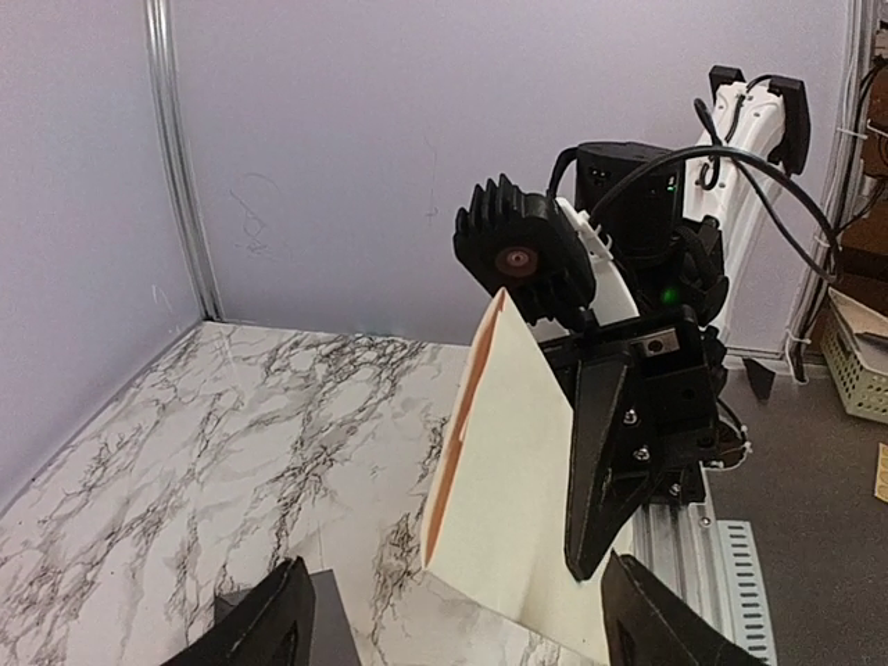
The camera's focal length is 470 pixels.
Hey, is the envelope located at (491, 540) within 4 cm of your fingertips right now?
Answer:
Yep
